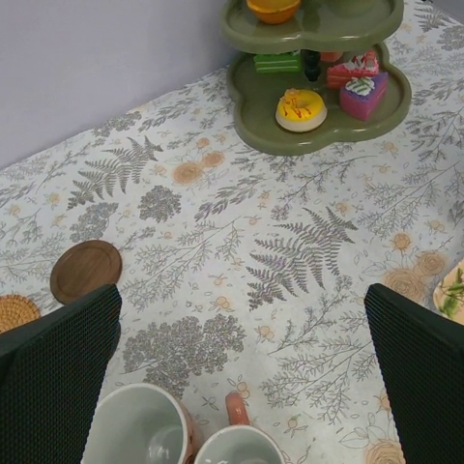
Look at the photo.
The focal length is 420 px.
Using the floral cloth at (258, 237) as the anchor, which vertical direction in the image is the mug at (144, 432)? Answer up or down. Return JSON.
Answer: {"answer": "down"}
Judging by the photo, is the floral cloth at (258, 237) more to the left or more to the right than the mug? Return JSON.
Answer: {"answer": "right"}
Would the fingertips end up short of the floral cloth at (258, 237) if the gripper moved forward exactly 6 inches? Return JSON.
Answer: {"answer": true}
